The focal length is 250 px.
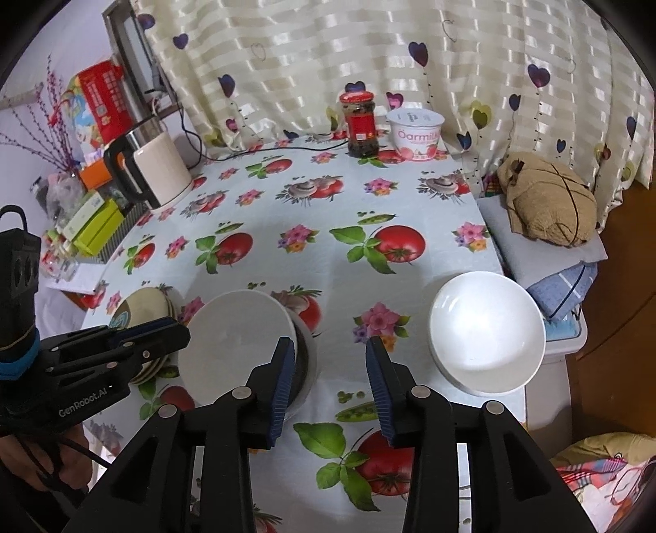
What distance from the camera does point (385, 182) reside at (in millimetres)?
402

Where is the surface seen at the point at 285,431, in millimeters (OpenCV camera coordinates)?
(-39, 143, 205)

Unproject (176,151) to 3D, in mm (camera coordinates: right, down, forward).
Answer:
(-374, -317, 485)

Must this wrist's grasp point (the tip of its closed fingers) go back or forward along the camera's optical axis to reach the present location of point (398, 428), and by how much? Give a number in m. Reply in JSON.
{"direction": "back", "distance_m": 0.066}

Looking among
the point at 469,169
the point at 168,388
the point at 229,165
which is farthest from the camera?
the point at 229,165

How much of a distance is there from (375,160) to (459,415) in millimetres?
483

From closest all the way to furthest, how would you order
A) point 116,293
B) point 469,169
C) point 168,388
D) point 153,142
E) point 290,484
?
point 290,484
point 168,388
point 116,293
point 153,142
point 469,169

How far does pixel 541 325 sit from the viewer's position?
15.4 centimetres

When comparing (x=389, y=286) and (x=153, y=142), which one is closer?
(x=389, y=286)

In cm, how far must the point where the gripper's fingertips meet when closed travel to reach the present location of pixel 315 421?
12.3

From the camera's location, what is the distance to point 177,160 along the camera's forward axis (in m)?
0.49

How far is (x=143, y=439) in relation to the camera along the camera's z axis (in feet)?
0.15

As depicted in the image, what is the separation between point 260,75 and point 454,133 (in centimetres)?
44.9

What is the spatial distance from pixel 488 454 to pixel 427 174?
0.45 meters

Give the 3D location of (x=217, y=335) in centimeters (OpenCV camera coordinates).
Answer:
(-9.9, 5.1, 20.8)

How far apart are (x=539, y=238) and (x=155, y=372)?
0.76 metres

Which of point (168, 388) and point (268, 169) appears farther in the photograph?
point (268, 169)

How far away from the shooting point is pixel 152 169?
43.9 centimetres

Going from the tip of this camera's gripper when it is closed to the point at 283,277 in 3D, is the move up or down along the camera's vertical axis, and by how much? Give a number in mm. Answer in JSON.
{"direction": "up", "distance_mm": 38}

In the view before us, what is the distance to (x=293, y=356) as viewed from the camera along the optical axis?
0.374ft

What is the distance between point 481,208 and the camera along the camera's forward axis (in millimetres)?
549

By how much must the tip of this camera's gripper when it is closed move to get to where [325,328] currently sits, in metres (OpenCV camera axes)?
(-0.003, 0.016, 0.134)

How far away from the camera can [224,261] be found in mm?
357

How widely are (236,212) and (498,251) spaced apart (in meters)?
0.59

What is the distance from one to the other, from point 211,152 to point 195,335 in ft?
2.03

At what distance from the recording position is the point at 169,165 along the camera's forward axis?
18.58 inches

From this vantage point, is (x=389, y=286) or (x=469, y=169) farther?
(x=469, y=169)
